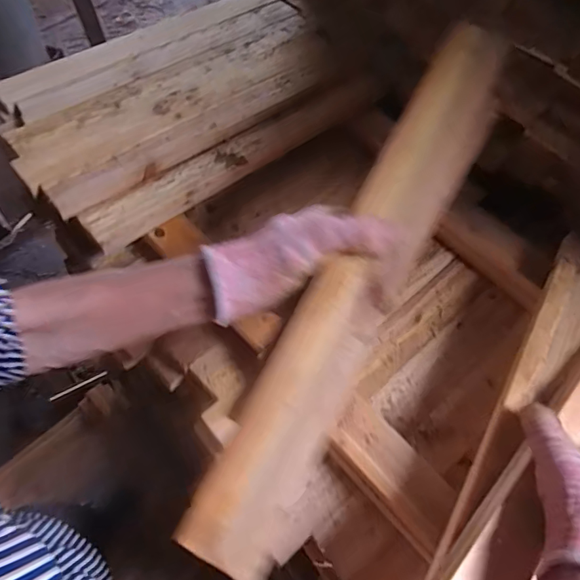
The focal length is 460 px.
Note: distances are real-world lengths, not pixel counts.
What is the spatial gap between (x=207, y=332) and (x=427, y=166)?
29.2cm

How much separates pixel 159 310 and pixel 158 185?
0.864 feet

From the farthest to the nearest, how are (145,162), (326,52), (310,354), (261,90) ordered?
1. (326,52)
2. (261,90)
3. (145,162)
4. (310,354)

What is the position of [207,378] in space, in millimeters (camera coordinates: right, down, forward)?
(-91, 96, 502)

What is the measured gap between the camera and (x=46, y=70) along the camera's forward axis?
24.82 inches

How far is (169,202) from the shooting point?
548mm

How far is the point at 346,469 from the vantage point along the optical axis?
0.438 m

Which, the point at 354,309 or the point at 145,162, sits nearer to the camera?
the point at 354,309

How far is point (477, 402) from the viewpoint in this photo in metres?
0.514

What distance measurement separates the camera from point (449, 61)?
41.7 cm

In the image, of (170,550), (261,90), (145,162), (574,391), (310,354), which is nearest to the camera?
(310,354)

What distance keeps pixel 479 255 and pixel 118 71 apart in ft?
1.808

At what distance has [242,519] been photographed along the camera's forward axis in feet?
0.916

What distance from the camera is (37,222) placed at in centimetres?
215.5

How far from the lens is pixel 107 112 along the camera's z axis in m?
0.597

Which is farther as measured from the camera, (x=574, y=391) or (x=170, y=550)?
(x=170, y=550)

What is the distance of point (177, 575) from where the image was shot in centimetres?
115.6

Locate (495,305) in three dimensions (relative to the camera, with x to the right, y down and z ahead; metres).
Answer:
(0.252, 0.019, 0.584)

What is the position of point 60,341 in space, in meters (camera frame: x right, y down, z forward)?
(-0.178, 0.040, 0.351)

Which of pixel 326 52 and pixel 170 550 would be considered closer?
pixel 326 52

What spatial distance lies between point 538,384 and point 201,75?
0.574m

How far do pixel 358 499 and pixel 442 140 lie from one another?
1.108 ft

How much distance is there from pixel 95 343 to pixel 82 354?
1.4 centimetres
